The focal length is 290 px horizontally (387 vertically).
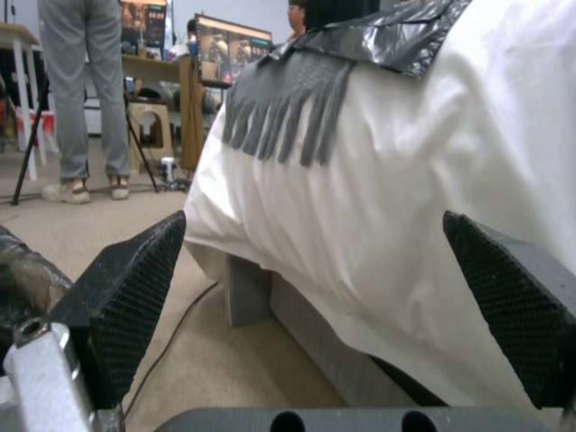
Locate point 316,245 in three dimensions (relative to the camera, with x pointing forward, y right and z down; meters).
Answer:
(0.416, 0.037, 0.031)

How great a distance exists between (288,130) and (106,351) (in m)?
0.41

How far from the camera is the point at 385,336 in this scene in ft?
1.17

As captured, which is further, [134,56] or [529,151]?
[134,56]

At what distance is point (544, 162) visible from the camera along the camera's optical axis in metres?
0.23

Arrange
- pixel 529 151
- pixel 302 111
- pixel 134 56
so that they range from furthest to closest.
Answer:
1. pixel 134 56
2. pixel 302 111
3. pixel 529 151

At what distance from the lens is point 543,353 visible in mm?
78

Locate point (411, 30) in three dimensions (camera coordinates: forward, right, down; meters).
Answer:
(0.326, 0.136, -0.156)

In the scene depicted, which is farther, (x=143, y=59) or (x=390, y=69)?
(x=143, y=59)

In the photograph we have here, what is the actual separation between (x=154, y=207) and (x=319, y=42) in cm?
133.3

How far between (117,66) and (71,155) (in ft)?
1.32

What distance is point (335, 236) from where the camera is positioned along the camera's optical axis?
0.39 m

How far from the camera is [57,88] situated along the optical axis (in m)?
1.36

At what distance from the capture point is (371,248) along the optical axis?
349 millimetres

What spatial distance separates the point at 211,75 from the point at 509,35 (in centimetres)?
181.7

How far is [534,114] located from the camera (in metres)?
0.23

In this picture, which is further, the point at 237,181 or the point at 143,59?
the point at 143,59

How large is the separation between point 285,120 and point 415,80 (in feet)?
0.70

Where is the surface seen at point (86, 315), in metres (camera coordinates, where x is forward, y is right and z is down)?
(0.069, -0.049, 0.018)

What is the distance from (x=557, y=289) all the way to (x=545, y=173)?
0.20 m

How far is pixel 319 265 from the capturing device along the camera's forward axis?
0.41 metres

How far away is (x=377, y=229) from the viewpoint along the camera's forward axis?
13.50 inches

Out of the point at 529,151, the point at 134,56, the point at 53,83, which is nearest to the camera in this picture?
the point at 529,151
